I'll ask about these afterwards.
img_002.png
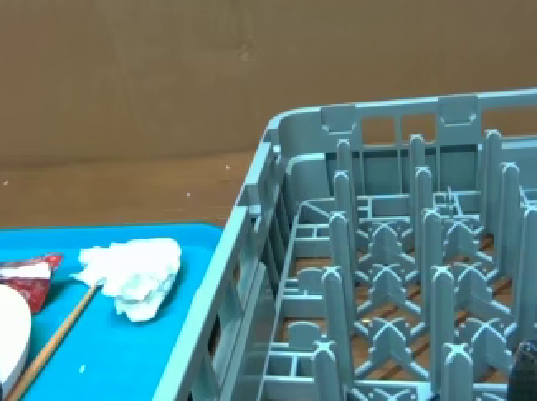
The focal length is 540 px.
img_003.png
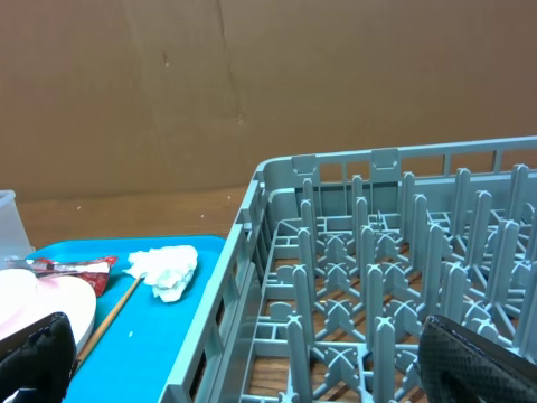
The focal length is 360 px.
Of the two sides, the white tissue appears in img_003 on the left.
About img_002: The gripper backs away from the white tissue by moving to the right.
